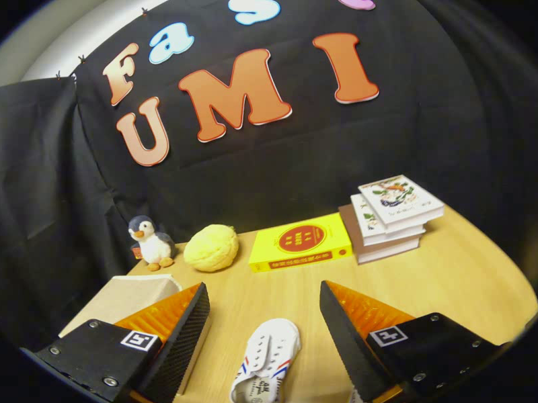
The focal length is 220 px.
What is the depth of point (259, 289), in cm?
50.3
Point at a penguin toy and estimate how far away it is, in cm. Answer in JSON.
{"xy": [157, 246], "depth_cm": 72.5}
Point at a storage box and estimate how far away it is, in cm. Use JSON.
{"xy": [310, 242], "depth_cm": 57.9}
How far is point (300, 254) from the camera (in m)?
0.541
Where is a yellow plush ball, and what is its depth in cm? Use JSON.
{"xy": [211, 246], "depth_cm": 60.2}
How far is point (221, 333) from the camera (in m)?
0.382
